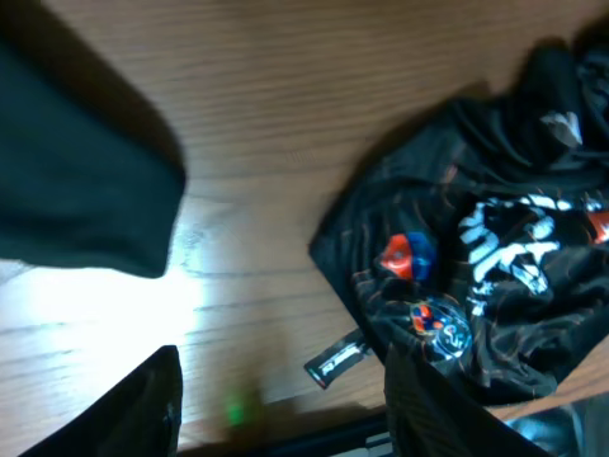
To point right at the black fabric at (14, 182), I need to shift 14 centimeters left and 0 centimeters up.
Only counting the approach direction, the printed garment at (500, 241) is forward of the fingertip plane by 17 centimeters.
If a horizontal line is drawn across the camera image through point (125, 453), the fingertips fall above it.
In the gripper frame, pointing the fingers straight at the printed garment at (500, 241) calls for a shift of 15 centimeters right and 5 centimeters down.
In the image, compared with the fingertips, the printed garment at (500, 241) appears higher.
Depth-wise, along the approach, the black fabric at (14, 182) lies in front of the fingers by 13 centimeters.
